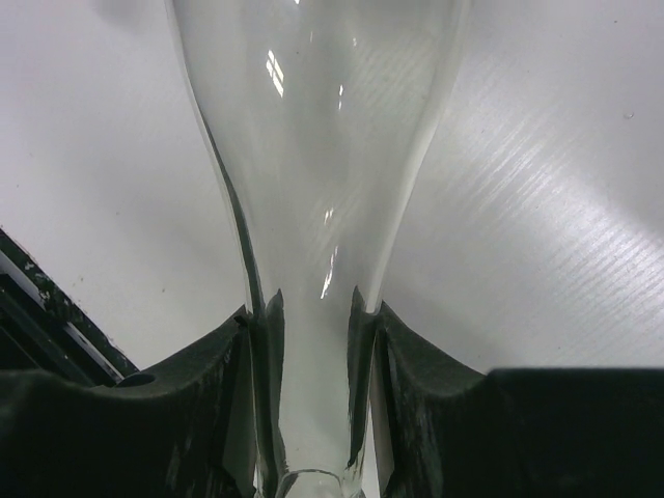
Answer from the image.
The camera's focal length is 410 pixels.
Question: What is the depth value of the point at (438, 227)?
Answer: The depth is 18 centimetres.

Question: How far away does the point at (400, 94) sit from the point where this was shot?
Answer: Somewhere near 18 centimetres.

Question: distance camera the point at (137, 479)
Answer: 5 centimetres, roughly.

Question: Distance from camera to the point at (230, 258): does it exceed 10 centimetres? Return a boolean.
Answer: True

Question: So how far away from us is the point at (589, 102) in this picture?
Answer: Somewhere near 16 centimetres.

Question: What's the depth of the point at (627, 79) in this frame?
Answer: Depth: 15 centimetres.

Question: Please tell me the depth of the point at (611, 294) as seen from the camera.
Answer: I'd say 17 centimetres.

